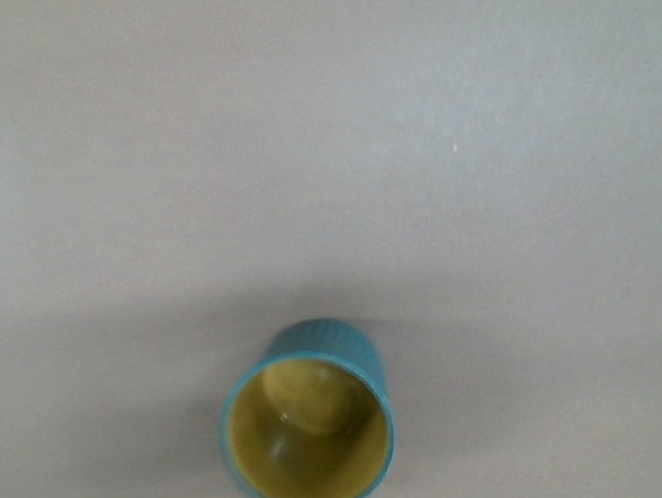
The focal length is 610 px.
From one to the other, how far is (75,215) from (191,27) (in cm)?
13.4

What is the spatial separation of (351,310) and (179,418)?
0.427ft

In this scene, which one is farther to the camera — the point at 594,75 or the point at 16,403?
the point at 16,403

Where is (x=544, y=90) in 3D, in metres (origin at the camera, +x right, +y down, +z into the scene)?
(0.119, -0.088, 0.354)

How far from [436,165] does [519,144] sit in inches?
1.87

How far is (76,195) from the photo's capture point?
374mm

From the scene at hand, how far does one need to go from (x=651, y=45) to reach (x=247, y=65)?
0.23 m

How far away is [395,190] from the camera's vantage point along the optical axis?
363 millimetres

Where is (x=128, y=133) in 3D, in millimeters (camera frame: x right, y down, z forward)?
(-122, -69, 369)

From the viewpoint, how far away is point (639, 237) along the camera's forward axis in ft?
1.17

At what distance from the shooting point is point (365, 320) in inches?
14.54

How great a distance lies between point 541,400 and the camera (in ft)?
1.20

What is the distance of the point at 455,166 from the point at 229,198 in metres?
0.13

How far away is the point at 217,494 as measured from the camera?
1.255 ft

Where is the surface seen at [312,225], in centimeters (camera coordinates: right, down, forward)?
(-1.2, -1.4, 36.7)

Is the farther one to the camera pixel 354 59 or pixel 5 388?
pixel 5 388

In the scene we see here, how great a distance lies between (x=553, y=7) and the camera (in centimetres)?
35.0

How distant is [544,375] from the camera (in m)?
0.36

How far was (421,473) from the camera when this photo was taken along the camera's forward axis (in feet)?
1.23

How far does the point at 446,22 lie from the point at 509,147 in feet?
0.26
